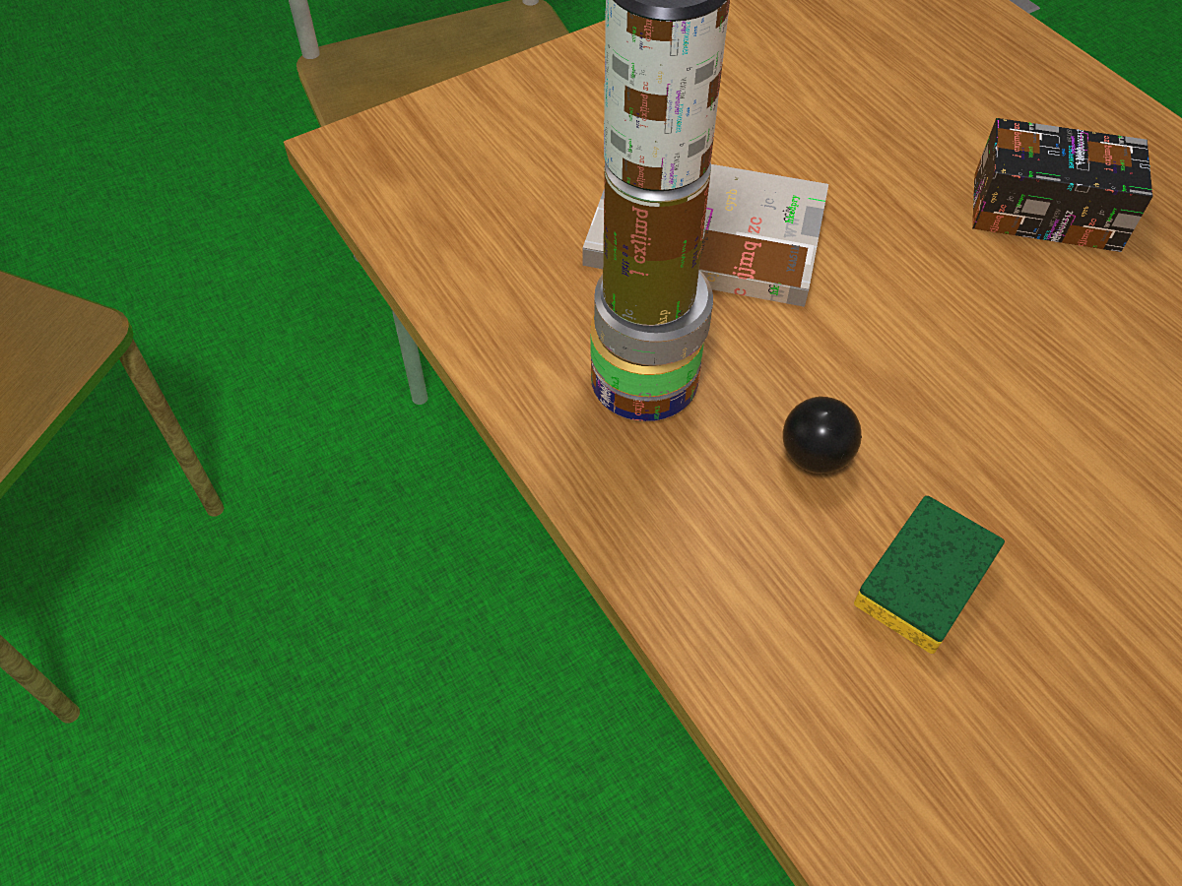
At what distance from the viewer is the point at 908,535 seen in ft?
2.419

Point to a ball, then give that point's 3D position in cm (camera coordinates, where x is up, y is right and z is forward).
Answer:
[821,434], at (0.6, 16.4, 75.5)

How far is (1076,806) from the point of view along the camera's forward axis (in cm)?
65.7

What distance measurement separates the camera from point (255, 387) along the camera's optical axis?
6.287ft

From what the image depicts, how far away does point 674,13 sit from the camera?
0.542 meters

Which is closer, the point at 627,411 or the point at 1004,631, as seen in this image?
the point at 1004,631

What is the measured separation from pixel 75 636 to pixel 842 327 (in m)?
1.317

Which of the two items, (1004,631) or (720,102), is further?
(720,102)

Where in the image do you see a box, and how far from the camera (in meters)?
[1062, 184], 0.886 meters

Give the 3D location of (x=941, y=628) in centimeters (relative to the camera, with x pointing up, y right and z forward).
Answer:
(-12.1, 22.9, 69.7)

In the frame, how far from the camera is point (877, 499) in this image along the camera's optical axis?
0.784 m

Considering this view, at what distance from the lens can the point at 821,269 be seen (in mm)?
917

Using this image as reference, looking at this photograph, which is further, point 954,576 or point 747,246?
point 747,246

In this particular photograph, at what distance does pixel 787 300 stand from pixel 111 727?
1216 mm

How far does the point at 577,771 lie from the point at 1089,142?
3.438ft

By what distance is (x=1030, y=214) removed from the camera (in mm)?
917

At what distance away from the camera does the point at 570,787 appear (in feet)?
4.952

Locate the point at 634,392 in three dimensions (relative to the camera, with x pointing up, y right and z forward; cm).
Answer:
(3.7, 3.2, 78.6)

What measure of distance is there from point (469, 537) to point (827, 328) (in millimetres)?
979
